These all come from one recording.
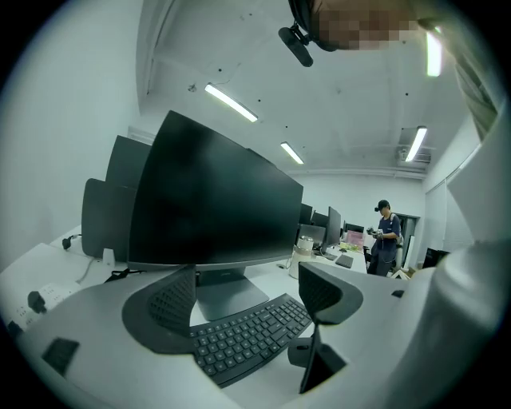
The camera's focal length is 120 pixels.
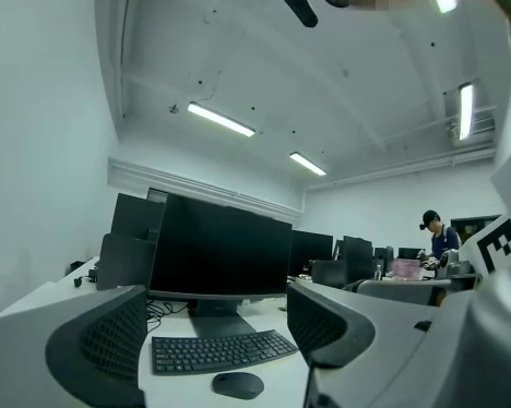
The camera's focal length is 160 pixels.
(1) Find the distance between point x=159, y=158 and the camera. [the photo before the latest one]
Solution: The image puts point x=159, y=158 at a depth of 0.18 m.
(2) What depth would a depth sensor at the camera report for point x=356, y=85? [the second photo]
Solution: Point x=356, y=85 is at a depth of 2.17 m.
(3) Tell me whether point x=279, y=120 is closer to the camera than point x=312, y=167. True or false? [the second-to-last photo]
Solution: true
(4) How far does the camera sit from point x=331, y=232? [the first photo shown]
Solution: Point x=331, y=232 sits 0.89 m from the camera.
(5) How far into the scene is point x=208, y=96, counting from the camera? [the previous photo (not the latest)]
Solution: The depth of point x=208, y=96 is 2.22 m.
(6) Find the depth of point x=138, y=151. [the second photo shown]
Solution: Seen from the camera, point x=138, y=151 lies at a depth of 2.89 m.
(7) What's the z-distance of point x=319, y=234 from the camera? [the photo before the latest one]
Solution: Seen from the camera, point x=319, y=234 lies at a depth of 1.30 m.
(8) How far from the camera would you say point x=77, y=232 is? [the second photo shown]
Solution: The image puts point x=77, y=232 at a depth of 1.40 m.
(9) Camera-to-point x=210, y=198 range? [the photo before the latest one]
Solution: The distance from the camera to point x=210, y=198 is 0.25 m.
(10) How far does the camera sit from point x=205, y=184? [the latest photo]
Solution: Relative to the camera, point x=205, y=184 sits at a depth of 3.65 m.
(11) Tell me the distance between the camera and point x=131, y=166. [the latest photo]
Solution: Point x=131, y=166 has a depth from the camera of 2.65 m.
